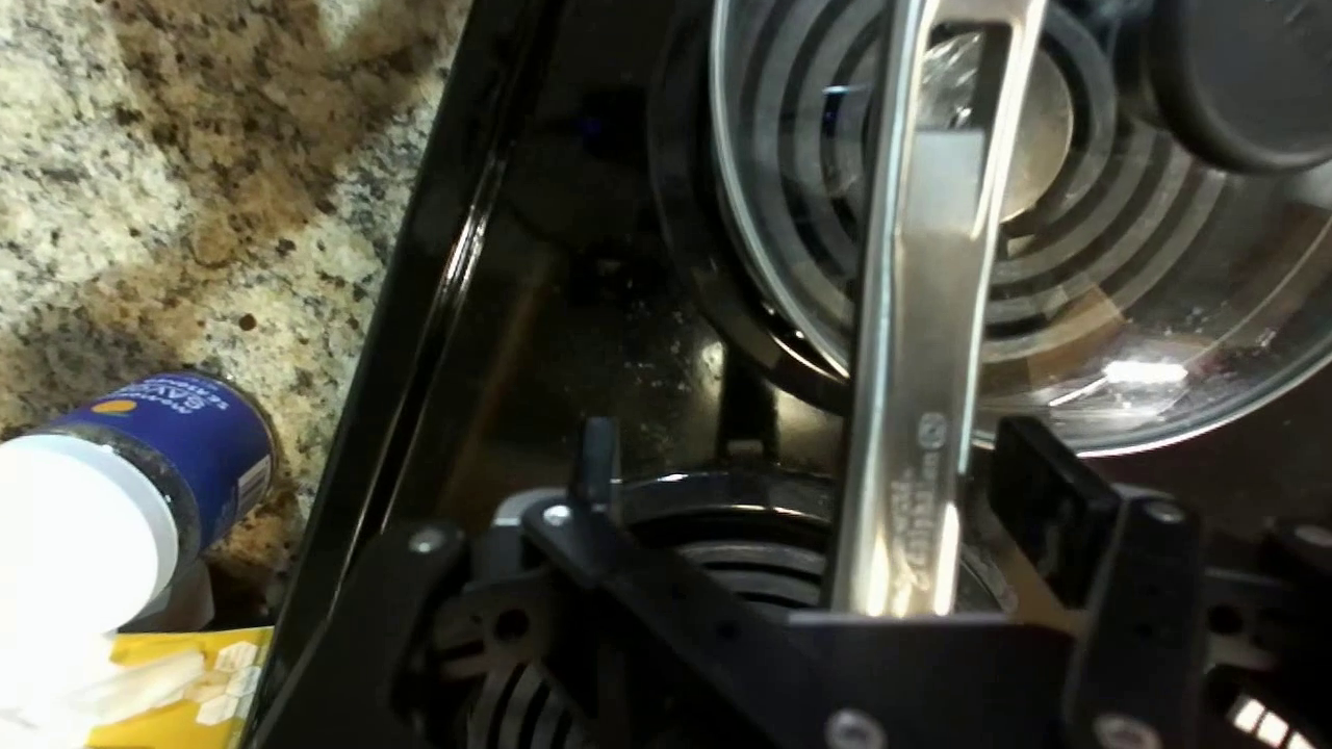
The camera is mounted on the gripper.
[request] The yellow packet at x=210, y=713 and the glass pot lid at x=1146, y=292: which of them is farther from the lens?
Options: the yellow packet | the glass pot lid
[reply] the yellow packet
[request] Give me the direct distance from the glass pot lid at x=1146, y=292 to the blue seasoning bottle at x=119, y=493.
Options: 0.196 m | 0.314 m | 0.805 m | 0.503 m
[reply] 0.314 m
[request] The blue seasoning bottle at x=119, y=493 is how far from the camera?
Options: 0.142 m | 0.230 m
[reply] 0.230 m
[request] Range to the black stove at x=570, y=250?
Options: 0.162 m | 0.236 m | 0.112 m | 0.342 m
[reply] 0.236 m
